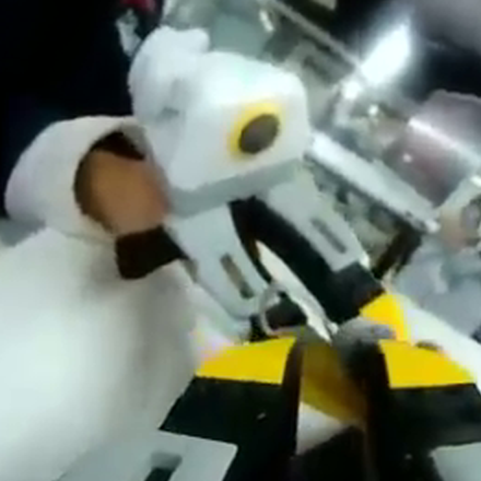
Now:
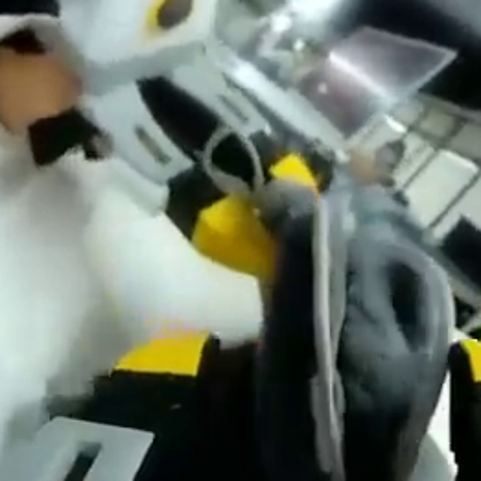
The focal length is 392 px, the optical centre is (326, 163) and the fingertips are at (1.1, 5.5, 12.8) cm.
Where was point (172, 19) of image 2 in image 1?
[258, 144]
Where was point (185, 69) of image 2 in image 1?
[279, 188]
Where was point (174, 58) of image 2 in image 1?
[266, 178]
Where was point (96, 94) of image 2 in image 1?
[183, 216]
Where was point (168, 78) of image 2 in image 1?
[261, 198]
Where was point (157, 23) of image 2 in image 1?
[243, 147]
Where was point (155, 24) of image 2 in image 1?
[241, 149]
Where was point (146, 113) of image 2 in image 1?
[235, 238]
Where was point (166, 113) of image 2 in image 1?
[258, 233]
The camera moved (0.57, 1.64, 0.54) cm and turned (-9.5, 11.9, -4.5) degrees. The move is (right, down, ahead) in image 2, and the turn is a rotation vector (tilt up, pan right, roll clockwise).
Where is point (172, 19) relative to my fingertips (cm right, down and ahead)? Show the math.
Same point in image 1: (258, 144)
Lens distortion: too large to triangulate
Depth by eye ≈ 15.5 cm
Right of the camera ≈ -6.8 cm
Down from the camera ≈ -6.4 cm
From the fingertips = (right, down, depth) - fingertips = (-6.8, -6.4, 15.5) - (1.1, 5.5, 12.8) = (-7.9, -11.9, 2.7) cm
Would closing now pinch that exact spot? no
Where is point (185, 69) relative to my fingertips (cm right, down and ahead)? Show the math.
Same point in image 1: (279, 188)
Lens distortion: too large to triangulate
Depth by eye ≈ 18.4 cm
Right of the camera ≈ -7.1 cm
Down from the camera ≈ -4.7 cm
From the fingertips = (right, down, depth) - fingertips = (-7.1, -4.7, 18.4) - (1.1, 5.5, 12.8) = (-8.2, -10.2, 5.6) cm
Would closing now pinch that exact spot? no
